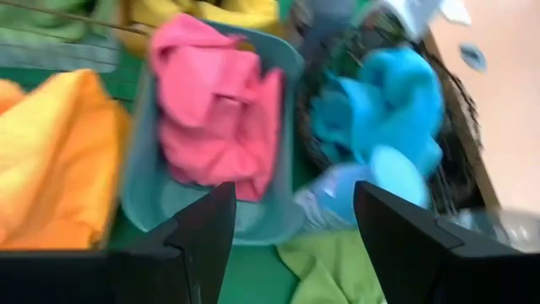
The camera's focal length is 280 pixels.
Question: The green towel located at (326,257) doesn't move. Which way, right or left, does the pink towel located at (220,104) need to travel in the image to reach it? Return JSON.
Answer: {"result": "right"}

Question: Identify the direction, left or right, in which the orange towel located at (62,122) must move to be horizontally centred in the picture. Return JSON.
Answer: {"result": "right"}

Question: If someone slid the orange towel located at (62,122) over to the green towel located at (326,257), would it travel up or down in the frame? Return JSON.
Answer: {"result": "down"}

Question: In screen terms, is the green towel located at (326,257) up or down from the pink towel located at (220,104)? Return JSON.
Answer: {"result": "down"}

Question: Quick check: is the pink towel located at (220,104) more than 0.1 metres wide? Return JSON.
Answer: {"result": true}

